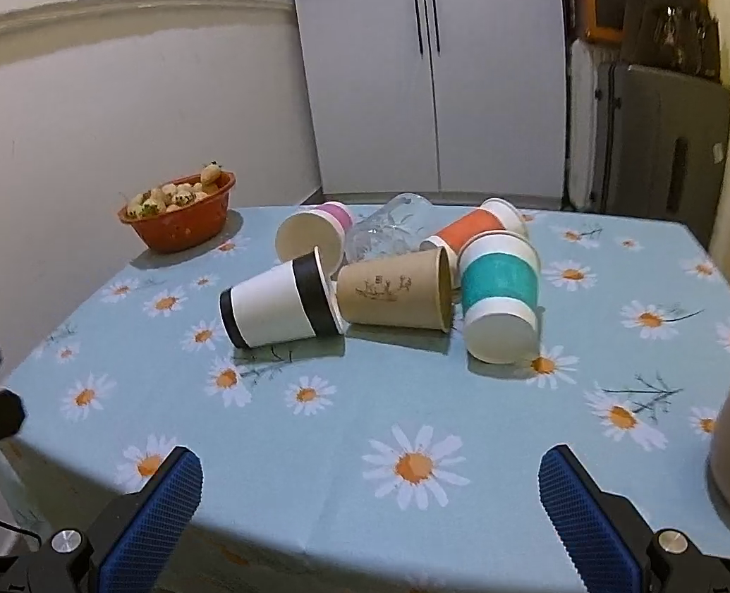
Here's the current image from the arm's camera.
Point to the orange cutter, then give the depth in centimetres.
Not in this picture

Would the pink-rimmed cup be more than 20 cm from the camera in this shot?
Yep

